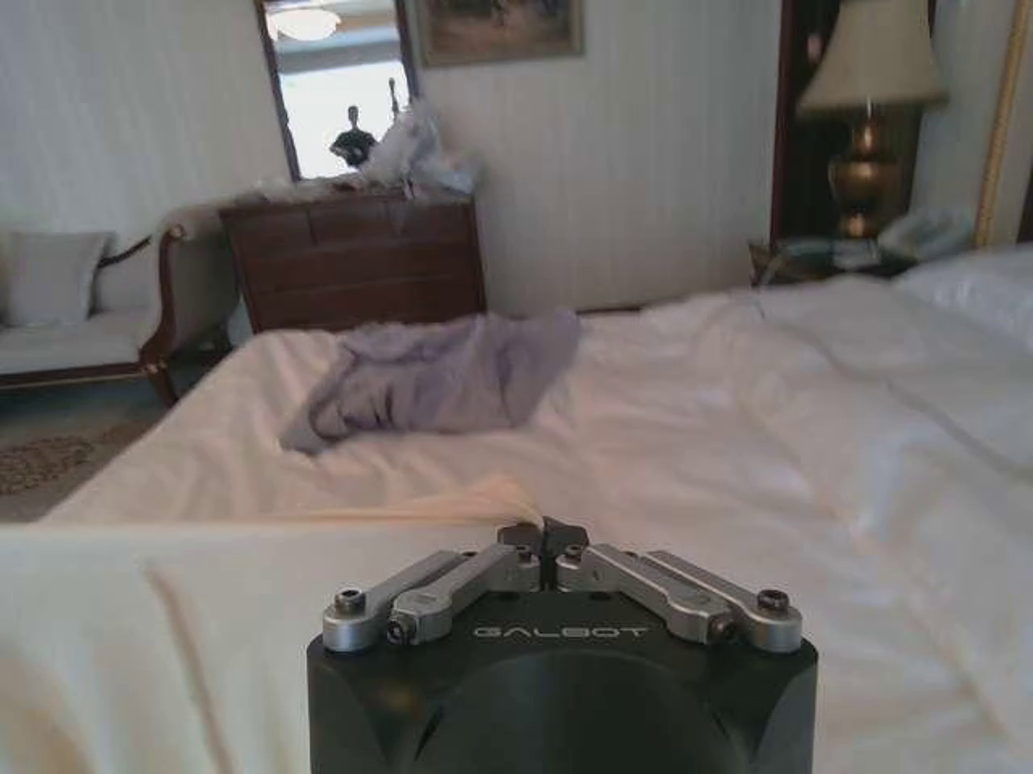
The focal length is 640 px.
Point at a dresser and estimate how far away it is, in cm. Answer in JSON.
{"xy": [342, 262], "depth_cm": 294.3}
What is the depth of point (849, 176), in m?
2.070
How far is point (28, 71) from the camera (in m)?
3.033
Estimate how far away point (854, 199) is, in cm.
209.5
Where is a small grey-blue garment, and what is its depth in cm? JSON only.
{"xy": [472, 374], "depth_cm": 109.2}
